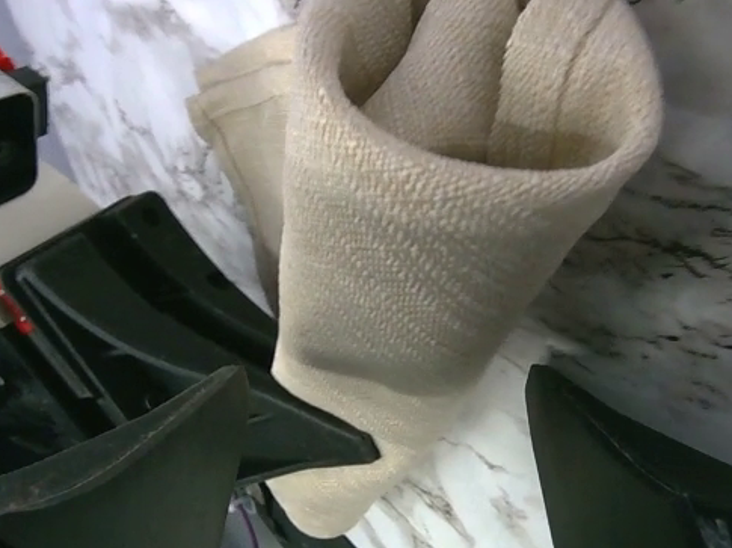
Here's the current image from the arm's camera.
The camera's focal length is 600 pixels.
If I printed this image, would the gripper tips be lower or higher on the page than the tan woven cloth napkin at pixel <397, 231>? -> Lower.
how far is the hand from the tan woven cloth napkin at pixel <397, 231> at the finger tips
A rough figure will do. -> 7 centimetres.
